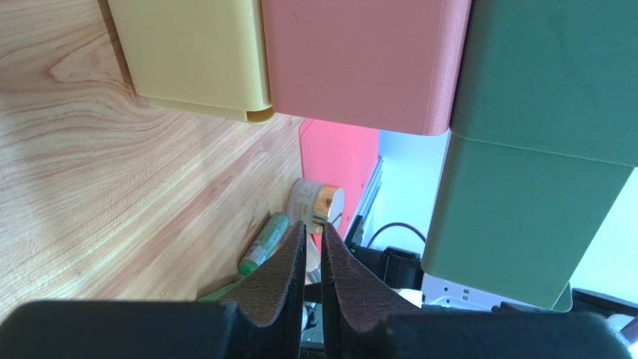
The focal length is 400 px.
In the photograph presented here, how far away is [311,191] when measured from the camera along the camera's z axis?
0.414 metres

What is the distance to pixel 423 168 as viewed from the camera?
89.1 cm

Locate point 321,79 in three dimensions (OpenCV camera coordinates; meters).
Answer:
(0.001, -0.037, 0.146)

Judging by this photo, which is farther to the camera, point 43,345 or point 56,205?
point 56,205

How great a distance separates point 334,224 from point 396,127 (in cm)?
29.8

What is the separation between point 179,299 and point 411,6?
0.227 m

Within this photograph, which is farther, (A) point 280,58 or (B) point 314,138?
(B) point 314,138

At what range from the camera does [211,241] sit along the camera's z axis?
11.31 inches

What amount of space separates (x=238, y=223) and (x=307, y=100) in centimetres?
19.0

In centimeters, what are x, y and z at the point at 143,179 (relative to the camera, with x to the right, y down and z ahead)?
(-9.4, 0.0, 21.1)

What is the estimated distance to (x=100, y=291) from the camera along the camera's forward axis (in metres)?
0.195

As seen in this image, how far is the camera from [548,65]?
0.120m

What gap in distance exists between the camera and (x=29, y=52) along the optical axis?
143 mm

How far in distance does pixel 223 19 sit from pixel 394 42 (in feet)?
0.206

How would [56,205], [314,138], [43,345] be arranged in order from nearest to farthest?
[43,345] → [56,205] → [314,138]

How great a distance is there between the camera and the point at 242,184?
317mm

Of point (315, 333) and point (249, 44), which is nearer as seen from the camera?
point (249, 44)

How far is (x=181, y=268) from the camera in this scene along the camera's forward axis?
0.256m

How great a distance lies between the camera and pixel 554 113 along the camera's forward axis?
12.6 centimetres

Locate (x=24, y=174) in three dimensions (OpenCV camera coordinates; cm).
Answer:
(-11.3, -0.2, 14.9)

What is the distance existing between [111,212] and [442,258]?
0.525ft

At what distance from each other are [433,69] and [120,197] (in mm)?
160

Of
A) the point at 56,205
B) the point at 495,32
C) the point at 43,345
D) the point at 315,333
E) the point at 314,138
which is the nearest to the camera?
the point at 43,345
